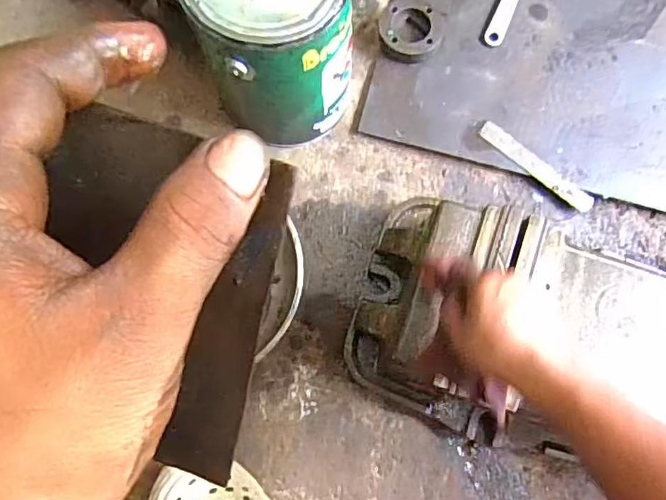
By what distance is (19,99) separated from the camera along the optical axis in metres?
0.138

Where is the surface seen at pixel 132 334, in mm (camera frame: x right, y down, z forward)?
(-40, 18, 117)

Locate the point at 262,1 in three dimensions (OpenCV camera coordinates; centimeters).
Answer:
(-6.3, -23.0, 55.9)

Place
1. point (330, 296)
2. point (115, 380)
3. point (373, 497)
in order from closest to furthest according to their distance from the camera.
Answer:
point (115, 380) < point (373, 497) < point (330, 296)

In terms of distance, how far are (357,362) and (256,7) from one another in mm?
377

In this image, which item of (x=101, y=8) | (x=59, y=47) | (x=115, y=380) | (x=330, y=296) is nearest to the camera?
(x=115, y=380)

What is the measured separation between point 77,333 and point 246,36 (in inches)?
19.12

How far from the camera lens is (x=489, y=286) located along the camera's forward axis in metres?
0.426

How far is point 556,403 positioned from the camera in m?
0.363

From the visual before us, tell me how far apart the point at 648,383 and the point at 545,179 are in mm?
298

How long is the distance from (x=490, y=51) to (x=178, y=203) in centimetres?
73.1

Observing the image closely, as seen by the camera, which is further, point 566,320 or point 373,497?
point 373,497

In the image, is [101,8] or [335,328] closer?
[335,328]

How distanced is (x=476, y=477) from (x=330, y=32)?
51.0 centimetres

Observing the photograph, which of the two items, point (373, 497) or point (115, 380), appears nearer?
point (115, 380)

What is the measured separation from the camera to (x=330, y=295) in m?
0.694

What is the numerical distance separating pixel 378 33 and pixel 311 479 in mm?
579

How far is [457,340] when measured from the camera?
0.431 metres

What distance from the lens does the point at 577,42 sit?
78.2cm

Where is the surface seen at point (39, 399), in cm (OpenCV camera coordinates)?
(-5.5, 2.9, 10.9)

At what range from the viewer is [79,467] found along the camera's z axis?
11.0 centimetres

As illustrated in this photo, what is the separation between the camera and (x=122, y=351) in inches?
4.53

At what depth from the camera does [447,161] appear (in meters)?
0.737
